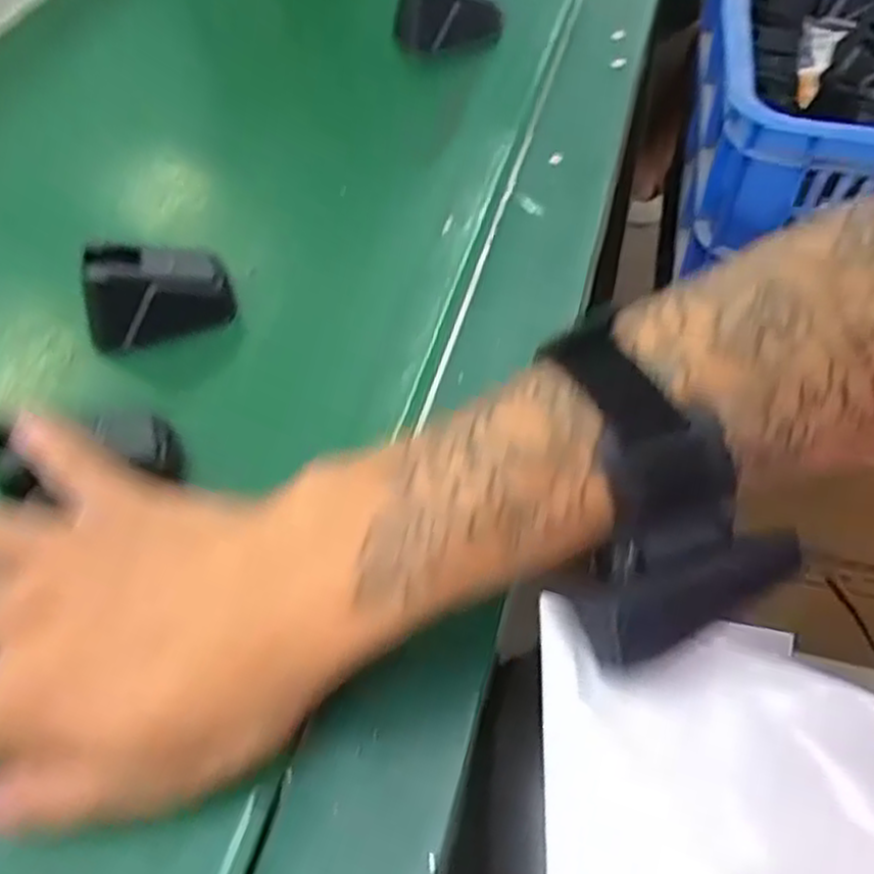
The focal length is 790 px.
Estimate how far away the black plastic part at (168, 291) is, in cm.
37.6
